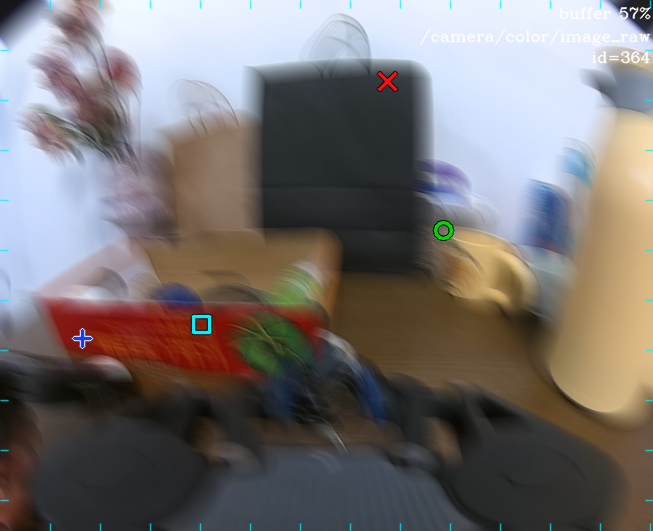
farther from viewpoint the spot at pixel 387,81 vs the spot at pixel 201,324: The spot at pixel 387,81
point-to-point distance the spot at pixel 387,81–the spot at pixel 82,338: 502 millimetres
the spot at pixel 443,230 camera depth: 429 millimetres
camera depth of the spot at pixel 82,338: 247 millimetres
